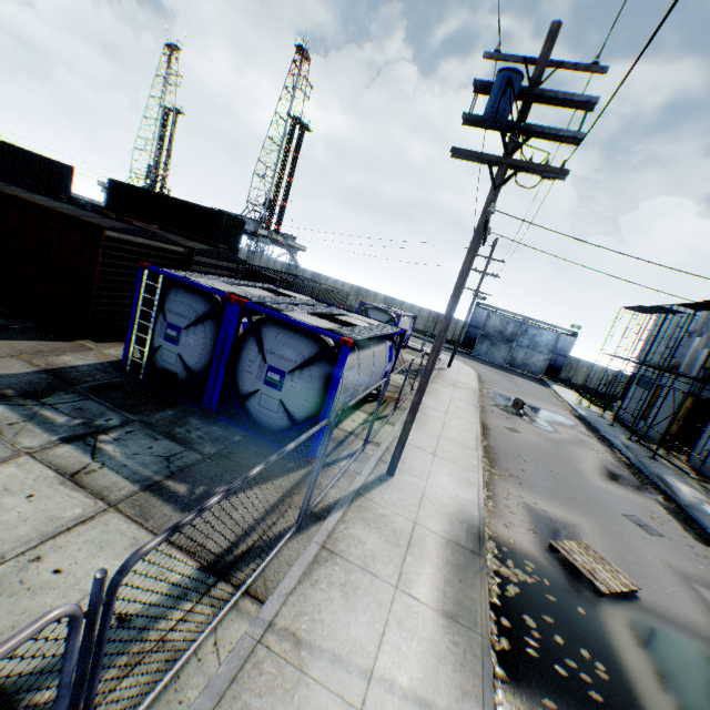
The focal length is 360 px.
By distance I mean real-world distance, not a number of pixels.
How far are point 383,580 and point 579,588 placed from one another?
457 cm

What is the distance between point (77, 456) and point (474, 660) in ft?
22.7

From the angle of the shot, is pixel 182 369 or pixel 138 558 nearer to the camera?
pixel 138 558

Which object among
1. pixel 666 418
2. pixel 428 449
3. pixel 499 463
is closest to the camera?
pixel 428 449

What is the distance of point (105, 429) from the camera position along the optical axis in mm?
7047

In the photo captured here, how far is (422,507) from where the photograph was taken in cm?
787

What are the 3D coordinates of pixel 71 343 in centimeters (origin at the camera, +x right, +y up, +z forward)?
(-833, 34, 1044)

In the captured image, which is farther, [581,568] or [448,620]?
[581,568]

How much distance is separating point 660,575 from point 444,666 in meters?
7.60

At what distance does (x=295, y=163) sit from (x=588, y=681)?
223 feet

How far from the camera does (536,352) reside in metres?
41.6

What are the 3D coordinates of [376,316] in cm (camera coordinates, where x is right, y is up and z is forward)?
(141, 250, 2316)

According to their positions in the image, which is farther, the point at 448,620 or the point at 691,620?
the point at 691,620

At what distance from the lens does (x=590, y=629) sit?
6215 millimetres

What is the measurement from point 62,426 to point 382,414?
8.96 metres

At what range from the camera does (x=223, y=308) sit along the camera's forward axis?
28.8 feet

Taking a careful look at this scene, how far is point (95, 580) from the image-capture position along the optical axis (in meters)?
2.08

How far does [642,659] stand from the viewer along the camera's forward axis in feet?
19.5

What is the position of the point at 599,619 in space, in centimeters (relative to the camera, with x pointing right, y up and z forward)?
(449, -486, 652)

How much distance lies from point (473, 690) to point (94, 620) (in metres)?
4.52

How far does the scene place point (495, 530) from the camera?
825cm

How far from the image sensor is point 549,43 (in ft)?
22.3

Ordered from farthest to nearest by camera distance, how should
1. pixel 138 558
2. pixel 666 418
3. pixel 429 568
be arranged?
pixel 666 418, pixel 429 568, pixel 138 558
